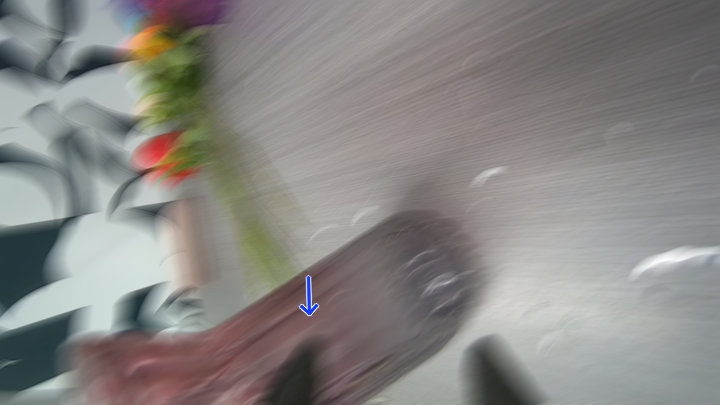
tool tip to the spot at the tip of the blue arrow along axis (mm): 62
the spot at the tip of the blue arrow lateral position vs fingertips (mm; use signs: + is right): -54
